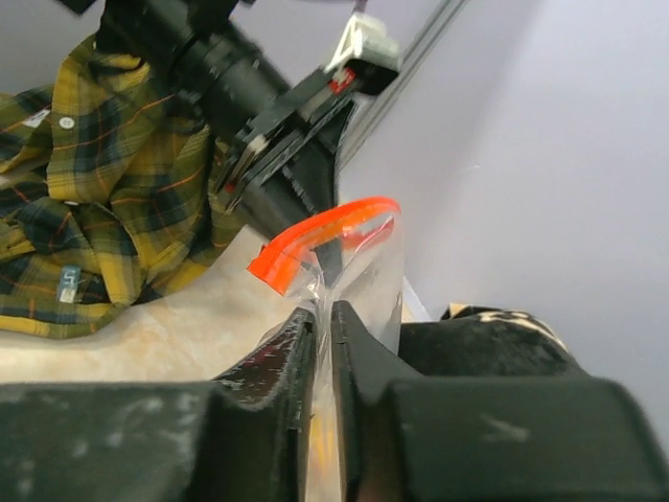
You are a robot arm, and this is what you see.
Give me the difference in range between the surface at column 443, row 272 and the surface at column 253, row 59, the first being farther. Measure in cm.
52.8
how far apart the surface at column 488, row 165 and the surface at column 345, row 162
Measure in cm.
34.4
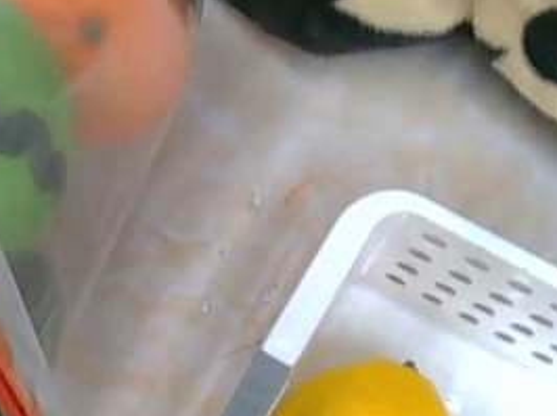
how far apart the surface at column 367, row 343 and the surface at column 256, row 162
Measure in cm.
8.7
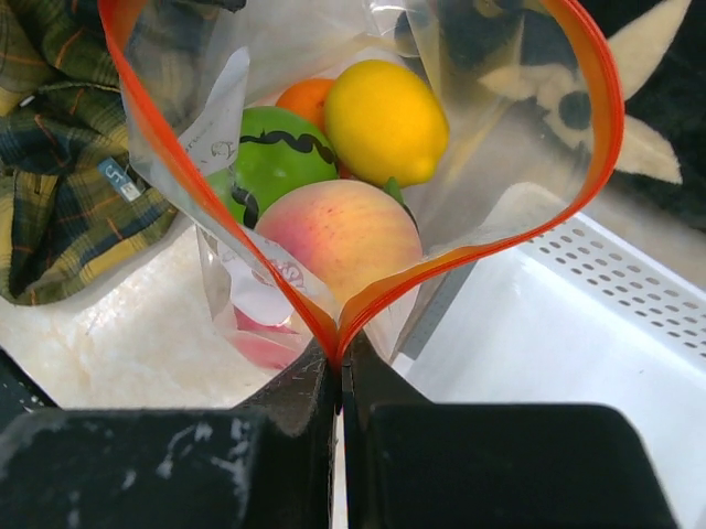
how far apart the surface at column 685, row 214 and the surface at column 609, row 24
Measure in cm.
15.4
